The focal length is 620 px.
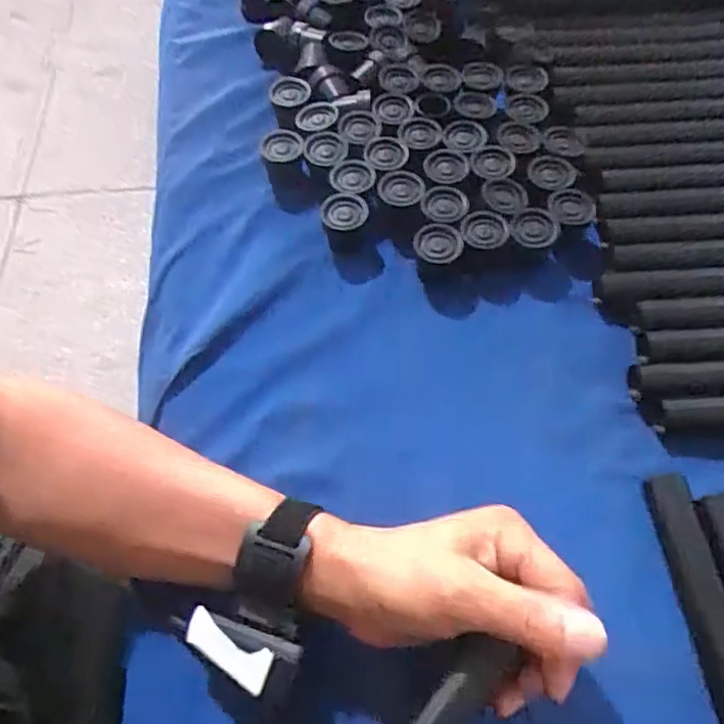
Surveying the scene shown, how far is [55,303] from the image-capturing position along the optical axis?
4.577 ft

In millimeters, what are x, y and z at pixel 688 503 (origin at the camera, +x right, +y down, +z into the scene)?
(194, 84, 369)

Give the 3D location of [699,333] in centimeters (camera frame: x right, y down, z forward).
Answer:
(23.1, -1.9, 42.5)

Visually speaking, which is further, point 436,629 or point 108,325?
point 108,325

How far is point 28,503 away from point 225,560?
115 millimetres

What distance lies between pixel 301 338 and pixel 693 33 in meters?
0.483

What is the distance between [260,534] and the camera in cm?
31.3

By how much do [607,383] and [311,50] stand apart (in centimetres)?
38.9

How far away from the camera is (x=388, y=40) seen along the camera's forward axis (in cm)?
54.0

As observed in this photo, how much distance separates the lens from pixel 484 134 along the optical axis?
493 millimetres

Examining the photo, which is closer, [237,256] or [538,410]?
[538,410]

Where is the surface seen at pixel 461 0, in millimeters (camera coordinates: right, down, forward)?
(87, -314, 540)

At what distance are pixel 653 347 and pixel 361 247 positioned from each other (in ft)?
0.721

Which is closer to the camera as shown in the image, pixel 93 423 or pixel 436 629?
pixel 436 629

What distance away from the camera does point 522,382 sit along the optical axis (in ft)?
1.425

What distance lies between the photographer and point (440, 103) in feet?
1.665

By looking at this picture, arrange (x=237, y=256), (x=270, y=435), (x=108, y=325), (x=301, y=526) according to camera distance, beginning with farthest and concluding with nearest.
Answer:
(x=108, y=325) → (x=237, y=256) → (x=270, y=435) → (x=301, y=526)

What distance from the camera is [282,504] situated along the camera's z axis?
1.074 feet

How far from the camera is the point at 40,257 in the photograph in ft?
4.649

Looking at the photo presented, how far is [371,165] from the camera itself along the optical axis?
47.9 centimetres

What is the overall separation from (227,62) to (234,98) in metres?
0.047

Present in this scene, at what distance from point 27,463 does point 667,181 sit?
491 millimetres

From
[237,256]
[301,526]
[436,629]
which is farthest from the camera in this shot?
[237,256]
